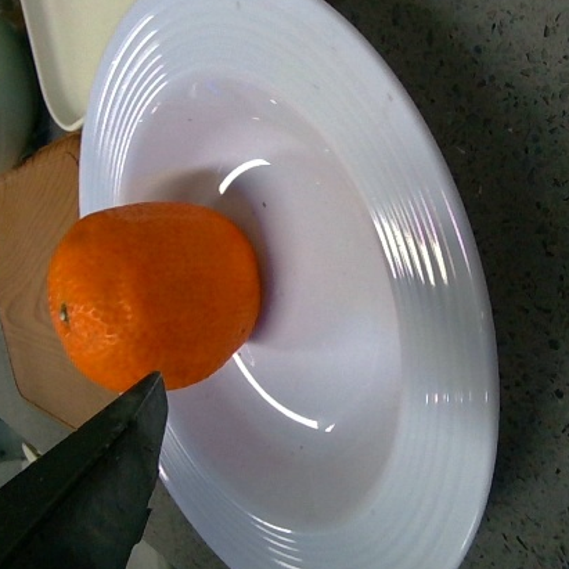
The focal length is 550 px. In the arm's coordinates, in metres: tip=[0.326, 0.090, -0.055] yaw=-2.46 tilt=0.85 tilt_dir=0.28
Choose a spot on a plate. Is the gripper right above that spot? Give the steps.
Plate: pixel (328, 460)
Going straight down, the gripper lands at: (461, 350)
Error right in the picture: about -0.064 m
Error up in the picture: about -0.066 m
Picture right, in the arm's axes = (cos(yaw), sin(yaw)) = (cos(-2.46), sin(-2.46)) = (-0.777, -0.630)
Picture up, in the arm's axes = (-sin(yaw), cos(yaw)) = (0.630, -0.777)
Move = error right * picture right + error up * picture up = -0.064 * (-0.777, -0.630) + (-0.066) * (0.630, -0.777) = (0.008, 0.092) m
New position = tip + move = (0.326, 0.090) + (0.008, 0.092) = (0.334, 0.182) m
Length of the move = sqrt(0.008^2 + 0.092^2) = 0.092 m
Lined up (within 0.02 m)? 0.092 >= 0.02, so no
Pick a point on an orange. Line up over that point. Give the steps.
Orange: pixel (152, 283)
Going straight down, the gripper lands at: (461, 350)
Error right in the picture: about -0.098 m
Error up in the picture: about -0.002 m
Picture right, in the arm's axes = (cos(yaw), sin(yaw)) = (cos(-2.46), sin(-2.46)) = (-0.777, -0.630)
Picture up, in the arm's axes = (-sin(yaw), cos(yaw)) = (0.630, -0.777)
Move = error right * picture right + error up * picture up = -0.098 * (-0.777, -0.630) + (-0.002) * (0.630, -0.777) = (0.075, 0.063) m
New position = tip + move = (0.326, 0.090) + (0.075, 0.063) = (0.401, 0.153) m
Length of the move = sqrt(0.075^2 + 0.063^2) = 0.098 m
Lined up to begin with (within 0.02 m)? 0.098 >= 0.02, so no
